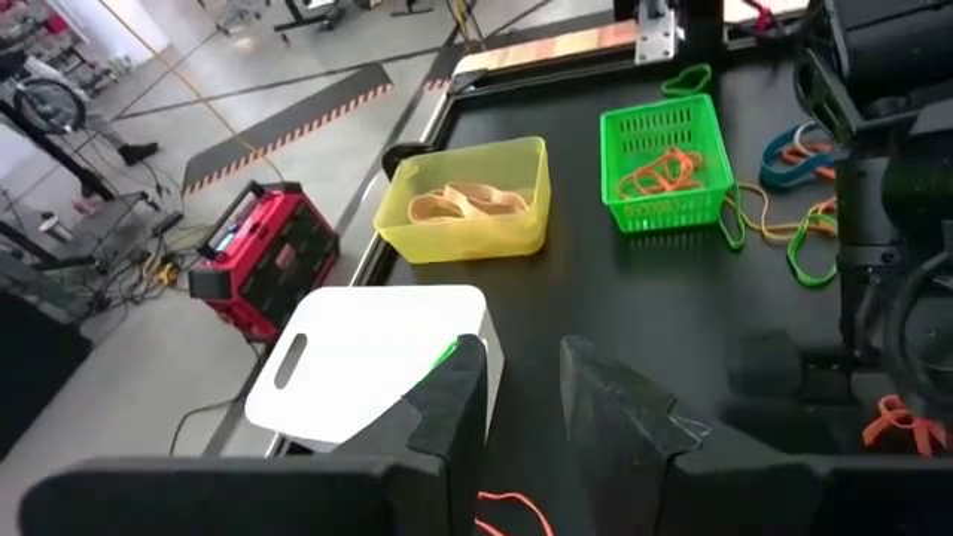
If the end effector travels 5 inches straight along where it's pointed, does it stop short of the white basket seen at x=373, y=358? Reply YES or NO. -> YES
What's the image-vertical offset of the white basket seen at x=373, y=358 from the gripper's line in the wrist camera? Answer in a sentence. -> For the arm to point straight at the white basket seen at x=373, y=358, its up/down shift in the gripper's own frame is 7.6 inches down.
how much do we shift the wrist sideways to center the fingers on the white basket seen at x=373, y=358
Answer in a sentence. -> With respect to the gripper tips, the lateral displacement of the white basket seen at x=373, y=358 is 4.7 inches to the left.
